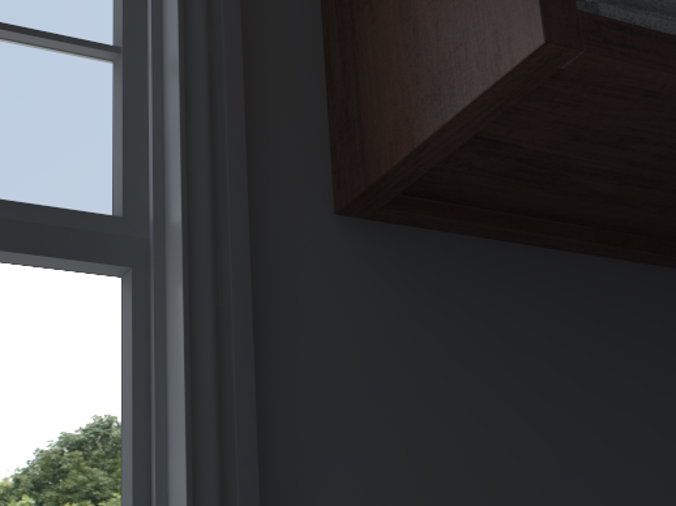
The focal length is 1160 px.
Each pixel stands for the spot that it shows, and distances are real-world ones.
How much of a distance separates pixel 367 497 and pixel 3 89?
217 centimetres

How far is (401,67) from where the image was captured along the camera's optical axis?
1149mm

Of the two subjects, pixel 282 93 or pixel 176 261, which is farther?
pixel 282 93

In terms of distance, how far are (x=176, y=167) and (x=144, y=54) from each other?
7.7 inches

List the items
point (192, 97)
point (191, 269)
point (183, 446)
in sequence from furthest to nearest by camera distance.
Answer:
point (192, 97) → point (191, 269) → point (183, 446)

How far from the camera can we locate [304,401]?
1136 millimetres

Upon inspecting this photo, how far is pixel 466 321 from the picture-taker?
4.16ft

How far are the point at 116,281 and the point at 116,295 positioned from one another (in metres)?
0.20

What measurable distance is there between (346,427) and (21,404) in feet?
43.3

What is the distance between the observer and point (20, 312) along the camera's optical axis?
14.2 meters

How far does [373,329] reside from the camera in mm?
1207

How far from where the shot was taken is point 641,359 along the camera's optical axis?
1.37m

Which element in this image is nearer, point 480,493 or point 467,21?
point 467,21

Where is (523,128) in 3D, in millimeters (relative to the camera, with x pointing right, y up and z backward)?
(176, 118, -1127)

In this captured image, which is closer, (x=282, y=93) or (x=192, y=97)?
(x=192, y=97)

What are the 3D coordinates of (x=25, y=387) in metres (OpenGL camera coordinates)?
(-3.80, -1.64, -13.78)

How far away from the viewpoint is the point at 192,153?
3.79 ft

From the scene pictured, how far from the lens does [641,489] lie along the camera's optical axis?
1301mm

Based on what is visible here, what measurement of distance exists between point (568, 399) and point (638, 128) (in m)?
0.32

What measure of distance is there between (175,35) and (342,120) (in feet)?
0.65

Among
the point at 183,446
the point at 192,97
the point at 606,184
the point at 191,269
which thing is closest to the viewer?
the point at 183,446

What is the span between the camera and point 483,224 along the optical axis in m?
1.29

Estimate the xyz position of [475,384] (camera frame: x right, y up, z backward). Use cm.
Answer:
(15, -14, -124)
